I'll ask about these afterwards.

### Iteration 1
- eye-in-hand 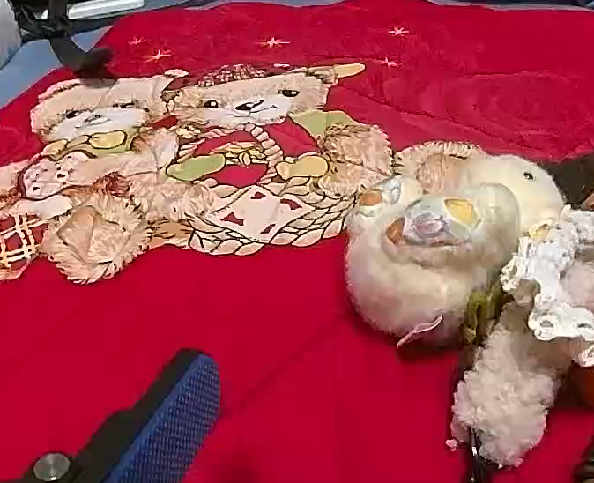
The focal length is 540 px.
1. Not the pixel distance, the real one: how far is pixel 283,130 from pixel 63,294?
19.7 cm
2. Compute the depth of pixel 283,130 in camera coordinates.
37.4 cm
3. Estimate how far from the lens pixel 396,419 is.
18.1 cm

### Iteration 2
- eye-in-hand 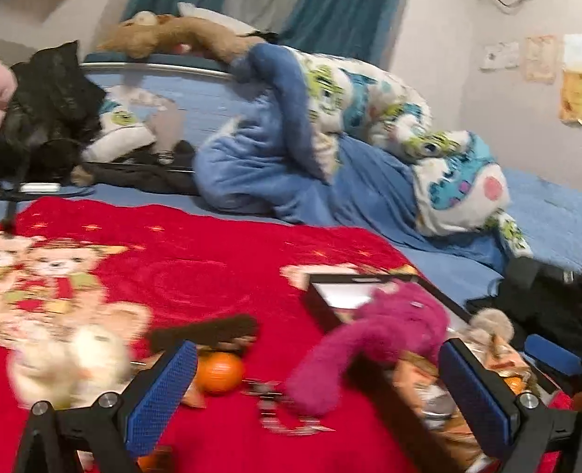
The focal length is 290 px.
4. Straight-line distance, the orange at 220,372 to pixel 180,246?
31.8 cm
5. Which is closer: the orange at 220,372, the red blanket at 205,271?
the orange
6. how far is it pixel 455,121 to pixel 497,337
144.2 cm
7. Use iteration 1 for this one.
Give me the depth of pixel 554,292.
14.9 cm
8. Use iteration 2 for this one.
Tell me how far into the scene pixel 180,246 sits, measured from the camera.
47.9 cm

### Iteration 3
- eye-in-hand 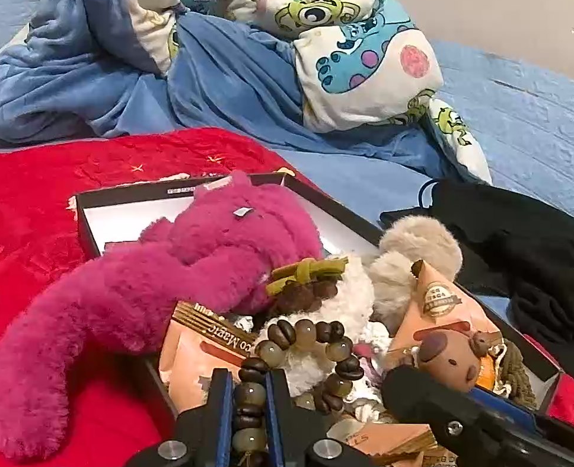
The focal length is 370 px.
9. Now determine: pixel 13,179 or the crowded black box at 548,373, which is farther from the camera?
pixel 13,179
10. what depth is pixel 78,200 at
24.5 cm
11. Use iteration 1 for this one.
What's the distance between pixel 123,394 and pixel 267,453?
6.2 cm
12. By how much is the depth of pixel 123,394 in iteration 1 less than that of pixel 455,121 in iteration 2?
108.2 cm
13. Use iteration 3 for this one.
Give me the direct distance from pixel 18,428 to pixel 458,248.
25.8 cm
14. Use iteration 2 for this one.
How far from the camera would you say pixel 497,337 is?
23.9 cm
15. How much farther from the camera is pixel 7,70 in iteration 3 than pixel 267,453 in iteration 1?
32.2 cm
